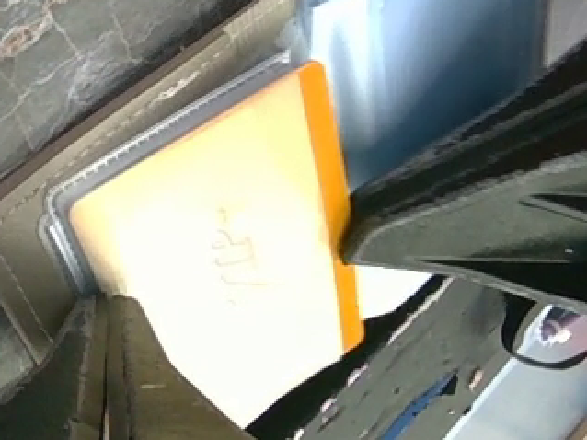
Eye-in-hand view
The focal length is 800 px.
Question: The orange credit card at (x=227, y=258) — depth?
Answer: around 6.3 in

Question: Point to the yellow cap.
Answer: yellow cap not visible

Question: Guess how far the spot at (x=113, y=19) is from the lens.
Answer: around 5.0 in

Question: How far is the spot at (x=254, y=271) from me, looking through this camera?
Answer: around 6.6 in

